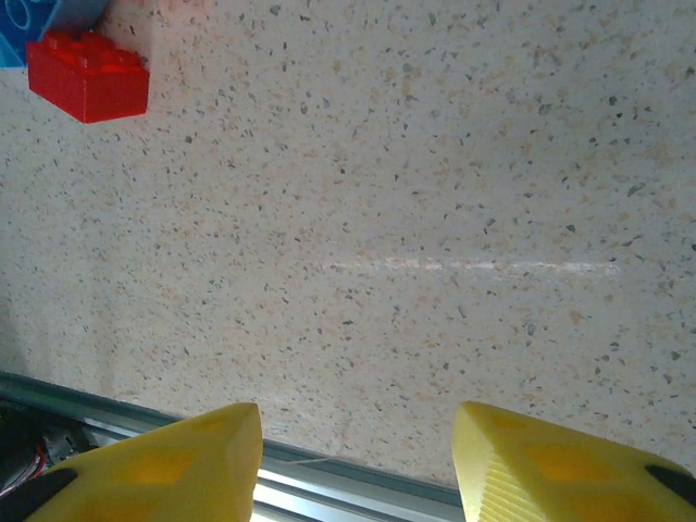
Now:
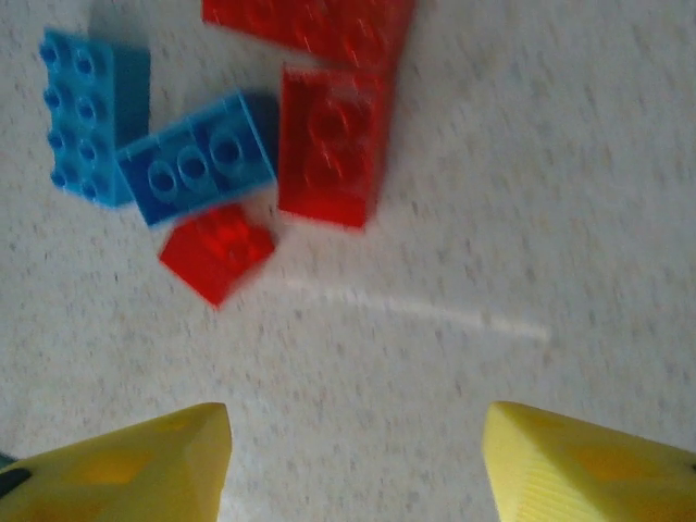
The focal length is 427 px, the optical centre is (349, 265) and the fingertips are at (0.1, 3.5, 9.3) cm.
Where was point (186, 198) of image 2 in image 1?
[38, 21]
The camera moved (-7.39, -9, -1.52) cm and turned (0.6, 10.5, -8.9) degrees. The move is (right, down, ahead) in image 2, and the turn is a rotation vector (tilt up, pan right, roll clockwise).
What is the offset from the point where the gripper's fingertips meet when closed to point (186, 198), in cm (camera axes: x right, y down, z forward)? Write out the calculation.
In image 1: (38, 21)
Lens distortion: small
With the camera's turn undone = (38, 21) rotated by (-0.6, -10.5, 8.9) degrees = (-47, -71)
Disparity in y = -71 − 198 = -269 px
Pixels from centre = -71 − 265 = -336 px
Depth = (focal length × move down − pixels from centre × move ahead) / disparity = (427 × (-9) − (-336) × (-1.52)) / (-269) = (-3843 − 510.72) / (-269) = -4353.72 / (-269) = 16.2 cm
Right of the camera = (x − centre x) × depth / focal length = (186 − 349) × 16.2 / 427 = -6.2 cm
Down from the camera = (y − centre y) × depth / focal length = (198 − 265) × 16.2 / 427 = -2.5 cm
From the fingertips = (right, down, depth) − fingertips = (-6.2, -2.5, 16.2) − (0.1, 3.5, 9.3) = (-6.3, -6.0, 6.9) cm
Between the fingers? no
